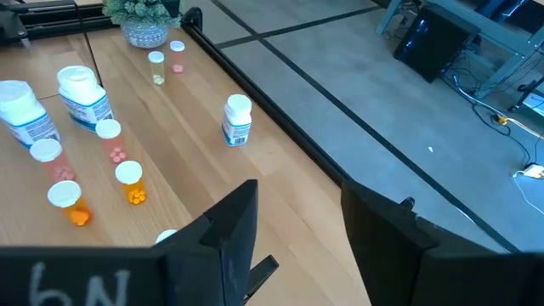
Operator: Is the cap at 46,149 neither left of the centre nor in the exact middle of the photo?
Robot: no
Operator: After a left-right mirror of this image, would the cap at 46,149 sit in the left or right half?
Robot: right
